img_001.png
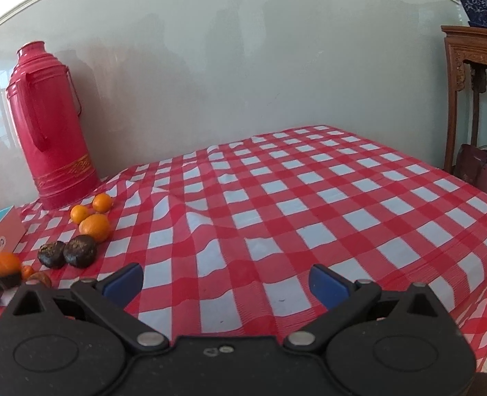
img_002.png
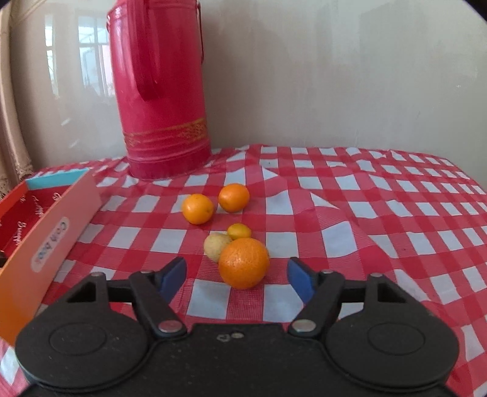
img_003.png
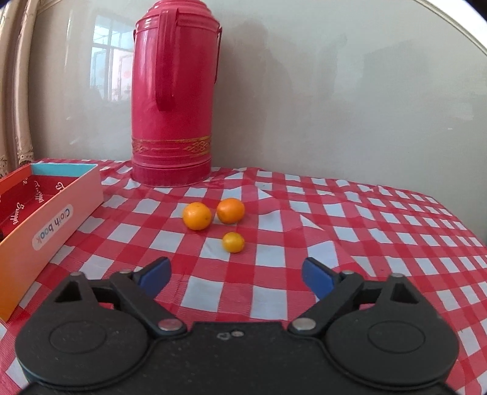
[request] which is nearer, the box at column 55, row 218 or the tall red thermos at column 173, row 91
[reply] The box
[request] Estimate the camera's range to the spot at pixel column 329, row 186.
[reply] Approx. 41.6 centimeters
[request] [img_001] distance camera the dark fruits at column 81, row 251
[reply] Approx. 24.1 centimeters
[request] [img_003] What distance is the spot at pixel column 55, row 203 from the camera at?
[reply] Approx. 18.0 centimeters
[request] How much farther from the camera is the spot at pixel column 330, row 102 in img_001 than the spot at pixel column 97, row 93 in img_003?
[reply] 21.1 centimeters
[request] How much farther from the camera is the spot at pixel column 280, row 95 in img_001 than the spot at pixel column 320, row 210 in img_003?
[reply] 27.6 centimeters
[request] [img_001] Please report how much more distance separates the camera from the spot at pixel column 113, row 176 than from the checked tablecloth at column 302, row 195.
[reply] Approx. 20.0 centimeters
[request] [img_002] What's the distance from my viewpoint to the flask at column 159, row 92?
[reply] Approx. 26.4 centimeters
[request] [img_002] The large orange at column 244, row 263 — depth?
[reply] Approx. 15.4 centimeters
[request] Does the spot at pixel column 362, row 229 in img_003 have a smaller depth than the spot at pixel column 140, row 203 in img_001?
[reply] Yes
